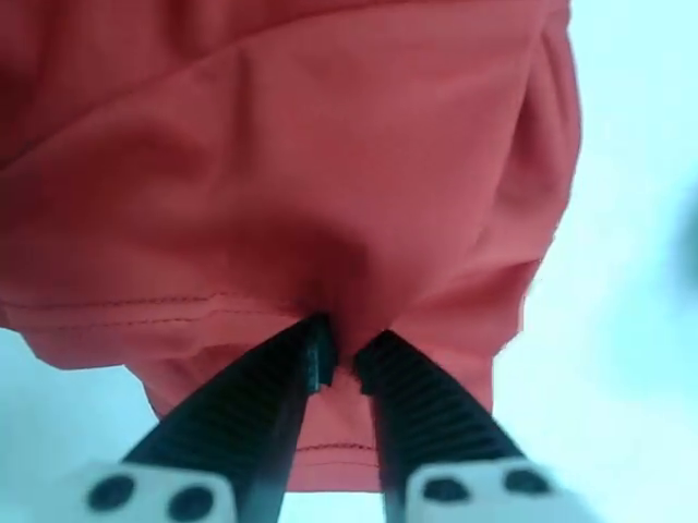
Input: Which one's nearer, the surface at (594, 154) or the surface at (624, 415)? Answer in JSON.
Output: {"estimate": "surface at (594, 154)"}
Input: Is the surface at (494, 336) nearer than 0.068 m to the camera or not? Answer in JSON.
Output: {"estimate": false}
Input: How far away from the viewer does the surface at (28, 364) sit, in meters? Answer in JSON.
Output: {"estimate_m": 0.149}
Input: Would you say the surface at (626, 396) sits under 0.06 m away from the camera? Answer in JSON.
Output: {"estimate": false}
